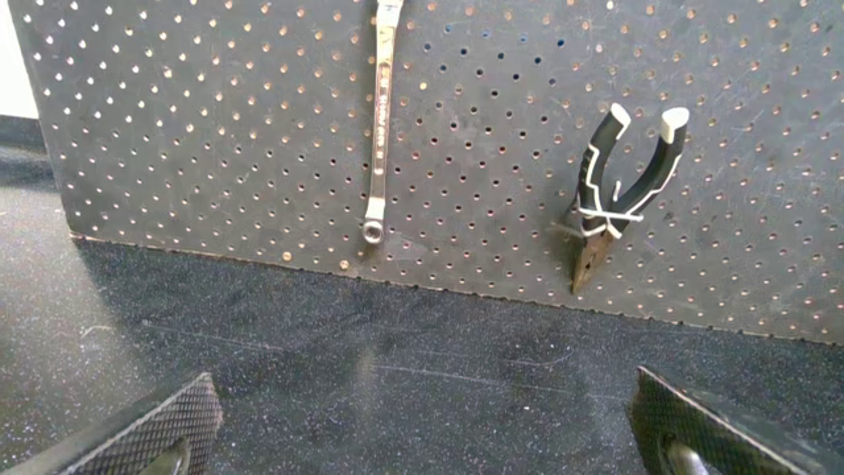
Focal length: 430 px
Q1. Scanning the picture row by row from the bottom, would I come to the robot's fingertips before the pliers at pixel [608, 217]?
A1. yes

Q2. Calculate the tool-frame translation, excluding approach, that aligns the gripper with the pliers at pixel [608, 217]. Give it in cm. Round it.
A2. 12cm to the right, 5cm down

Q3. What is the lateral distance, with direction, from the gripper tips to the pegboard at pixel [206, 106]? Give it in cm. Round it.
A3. 18cm to the left

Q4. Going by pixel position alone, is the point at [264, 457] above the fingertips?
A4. no

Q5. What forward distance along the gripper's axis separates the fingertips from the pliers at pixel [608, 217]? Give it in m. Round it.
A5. roughly 0.21m

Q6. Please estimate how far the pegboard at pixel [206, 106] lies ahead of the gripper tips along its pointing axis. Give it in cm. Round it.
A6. roughly 26cm

